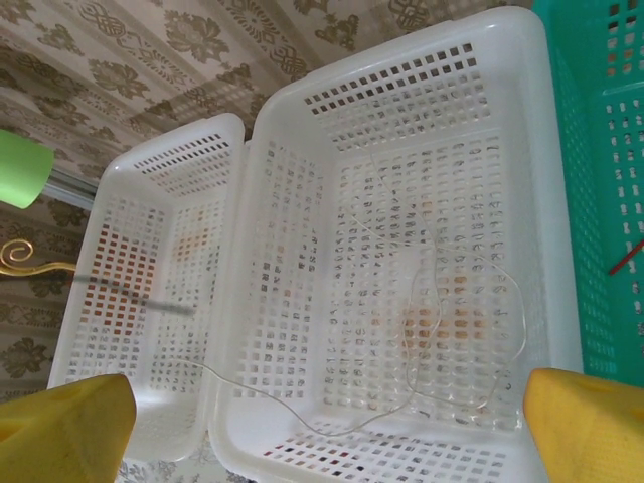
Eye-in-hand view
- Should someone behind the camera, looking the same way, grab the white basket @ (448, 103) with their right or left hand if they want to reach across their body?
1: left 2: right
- 1
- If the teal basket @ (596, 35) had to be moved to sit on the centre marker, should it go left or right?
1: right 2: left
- 2
